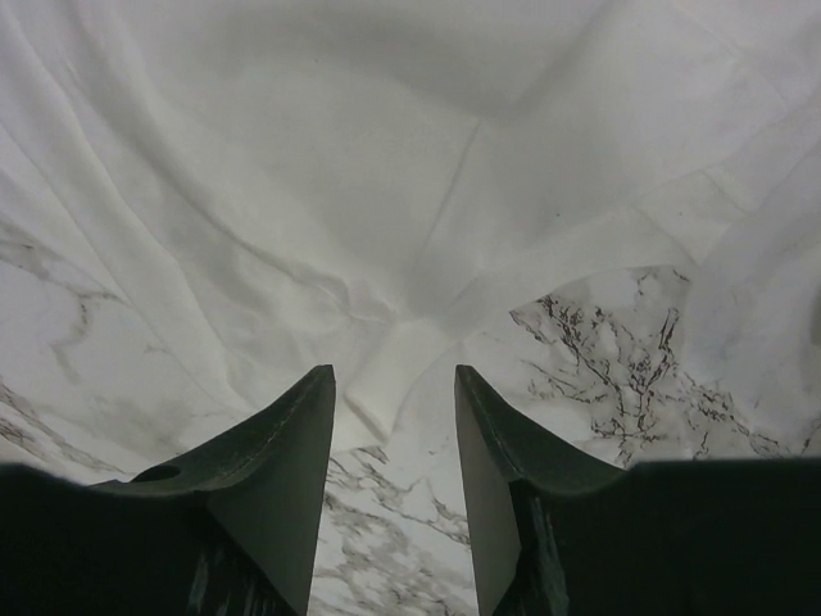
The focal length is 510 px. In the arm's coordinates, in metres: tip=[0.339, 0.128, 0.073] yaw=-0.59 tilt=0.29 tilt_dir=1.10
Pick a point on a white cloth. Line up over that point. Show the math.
White cloth: pixel (309, 182)
Where the gripper would land: (402, 281)
Offset right in the picture ≈ -0.032 m
Offset up in the picture ≈ 0.040 m
Picture right, in the arm's axes = (cos(yaw), sin(yaw)) = (cos(-0.59), sin(-0.59)) = (0.831, -0.556)
Picture up, in the arm's axes = (-sin(yaw), cos(yaw)) = (0.556, 0.831)
Move = offset right × picture right + offset up × picture up = -0.032 × (0.831, -0.556) + 0.040 × (0.556, 0.831) = (-0.004, 0.051) m
Goal = tip + move = (0.339, 0.128) + (-0.004, 0.051) = (0.335, 0.179) m
Length of the move = √((-0.004)² + 0.051²) = 0.051 m
Lined up to begin with (within 0.02 m)? 0.051 ≥ 0.02, so no
